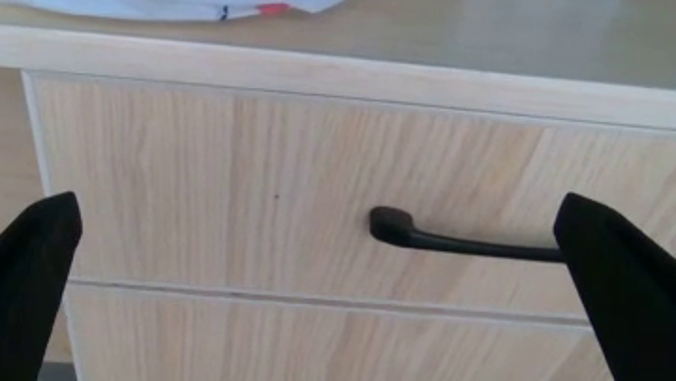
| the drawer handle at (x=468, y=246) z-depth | 323 mm |
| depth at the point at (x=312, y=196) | 317 mm |
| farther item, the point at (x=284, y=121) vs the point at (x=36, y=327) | the point at (x=284, y=121) |
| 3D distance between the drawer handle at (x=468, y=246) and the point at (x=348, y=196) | 68 mm |
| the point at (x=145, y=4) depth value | 234 mm |
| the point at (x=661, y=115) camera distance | 296 mm |
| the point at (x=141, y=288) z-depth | 346 mm |
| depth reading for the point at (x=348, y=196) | 318 mm |
